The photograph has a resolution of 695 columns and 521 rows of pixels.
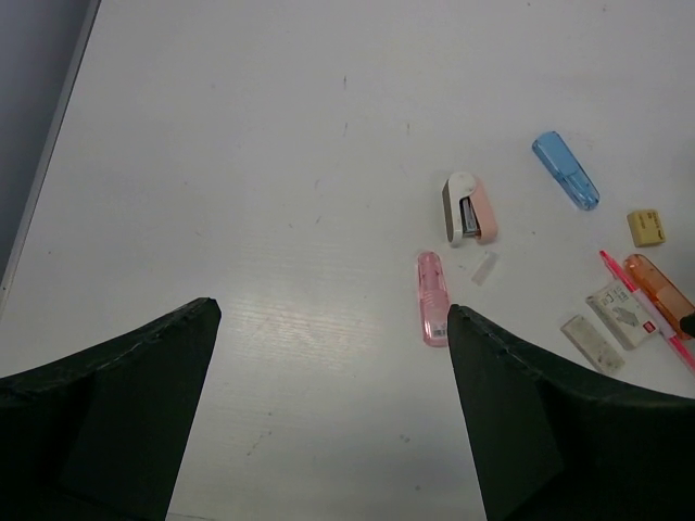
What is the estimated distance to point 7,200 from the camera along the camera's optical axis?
0.443 metres

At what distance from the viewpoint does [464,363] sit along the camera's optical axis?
0.419ft

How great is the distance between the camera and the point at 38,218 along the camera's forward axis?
1.384 ft

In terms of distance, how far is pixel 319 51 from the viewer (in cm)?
46.1

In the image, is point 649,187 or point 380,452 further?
point 649,187

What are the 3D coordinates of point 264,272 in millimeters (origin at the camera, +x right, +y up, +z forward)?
(-78, -8, 400)

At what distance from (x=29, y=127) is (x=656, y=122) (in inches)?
26.24

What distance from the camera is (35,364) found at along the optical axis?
0.385m

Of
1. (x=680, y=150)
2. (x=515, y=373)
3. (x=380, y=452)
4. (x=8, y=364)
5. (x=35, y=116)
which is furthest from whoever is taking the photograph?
(x=35, y=116)

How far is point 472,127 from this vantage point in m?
0.431

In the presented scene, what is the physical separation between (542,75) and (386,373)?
348 mm

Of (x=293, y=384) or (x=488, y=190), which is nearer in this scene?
(x=293, y=384)

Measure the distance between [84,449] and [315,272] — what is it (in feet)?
1.063

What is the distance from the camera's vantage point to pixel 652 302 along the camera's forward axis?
37.8 centimetres

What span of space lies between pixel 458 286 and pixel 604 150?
0.205m

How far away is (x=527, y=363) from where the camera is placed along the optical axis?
91 mm

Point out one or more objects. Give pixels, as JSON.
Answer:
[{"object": "tiny clear scrap", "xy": [487, 267]}]

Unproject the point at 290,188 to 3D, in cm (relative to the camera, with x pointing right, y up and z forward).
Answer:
(-5.6, 7.5, 42.1)
